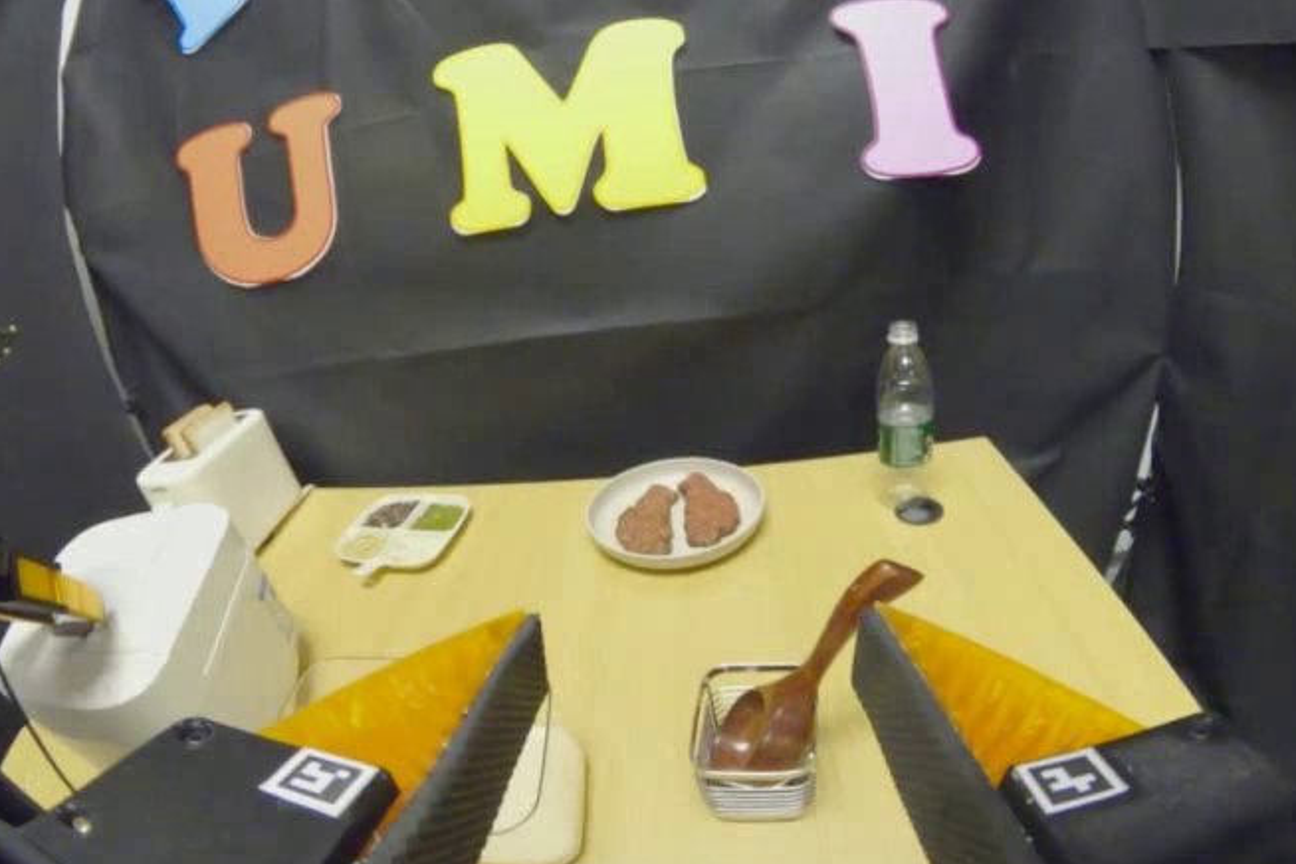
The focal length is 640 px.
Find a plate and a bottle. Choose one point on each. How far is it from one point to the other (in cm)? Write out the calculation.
Plate: pixel (738, 484), depth ~ 73.3 cm
Bottle: pixel (904, 385), depth ~ 63.3 cm
Offset across the image ~ 21.2 cm
Depth offset = 73.3 - 63.3 = 10.0 cm
Distance = sqrt(offset across the image**2 + depth offset**2) = sqrt(21.2**2 + 10.0**2) = 23.4 cm
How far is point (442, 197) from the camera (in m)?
0.816
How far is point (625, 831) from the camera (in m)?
0.314
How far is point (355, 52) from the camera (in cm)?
73.3
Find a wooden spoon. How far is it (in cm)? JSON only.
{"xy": [763, 732], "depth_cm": 32.0}
